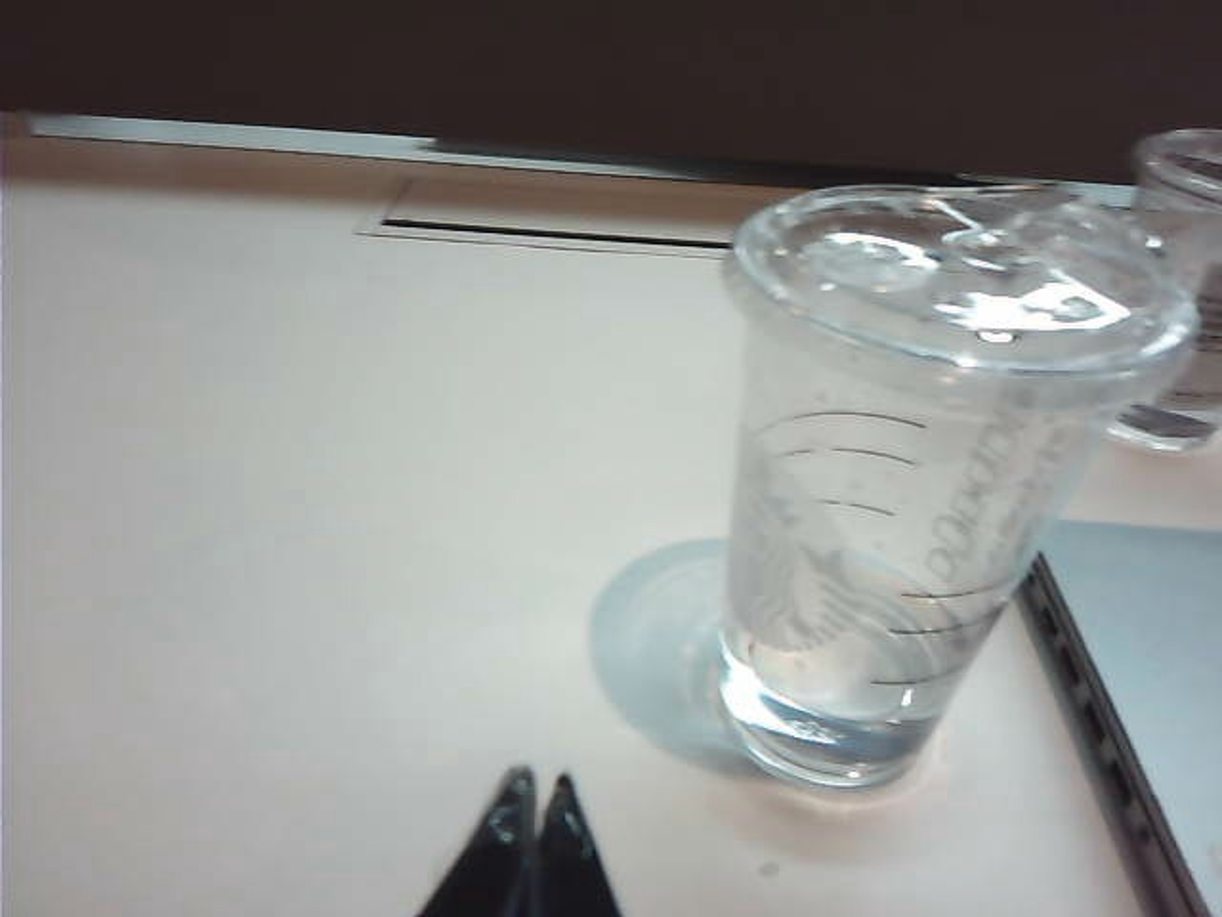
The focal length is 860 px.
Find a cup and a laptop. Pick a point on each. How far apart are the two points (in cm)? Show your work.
Cup: pixel (951, 339), depth ≈ 16.3 cm
Laptop: pixel (1121, 600), depth ≈ 29.4 cm
Offset in the image plane ≈ 12.7 cm
Depth offset = 29.4 - 16.3 = 13.1 cm
Straight-line distance = √(offset in the image plane² + depth offset²) = √(12.7² + 13.1²) = 18.2 cm
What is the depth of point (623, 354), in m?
0.454
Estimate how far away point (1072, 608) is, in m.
0.290
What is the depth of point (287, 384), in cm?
40.6
